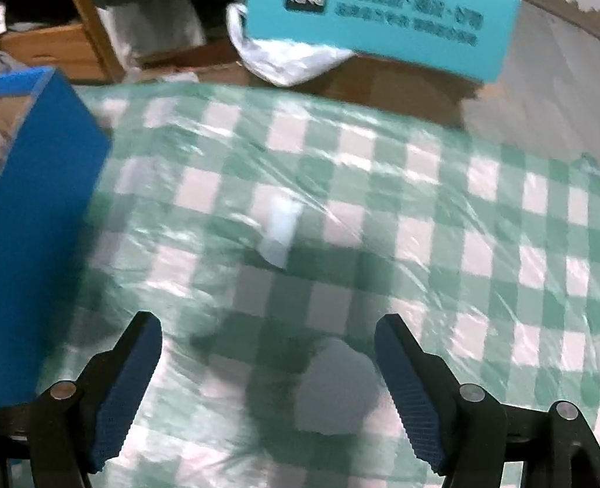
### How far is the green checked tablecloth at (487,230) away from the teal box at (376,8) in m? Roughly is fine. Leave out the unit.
0.29

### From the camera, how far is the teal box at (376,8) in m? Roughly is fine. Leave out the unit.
0.36

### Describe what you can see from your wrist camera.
Your two dark gripper fingers are open above a surface with a checked covering. A small pale item lies near the middle, and a pale, irregularly shaped item sits closer to the gripper. There is a blue box-like object on the left, and a teal one with printed writing at the top.

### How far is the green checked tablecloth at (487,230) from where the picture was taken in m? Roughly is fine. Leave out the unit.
0.28

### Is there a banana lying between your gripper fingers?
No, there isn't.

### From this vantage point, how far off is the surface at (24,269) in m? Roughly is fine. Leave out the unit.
0.20

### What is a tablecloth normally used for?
Covering and protecting a table.

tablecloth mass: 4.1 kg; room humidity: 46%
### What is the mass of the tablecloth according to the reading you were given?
4.1 kg

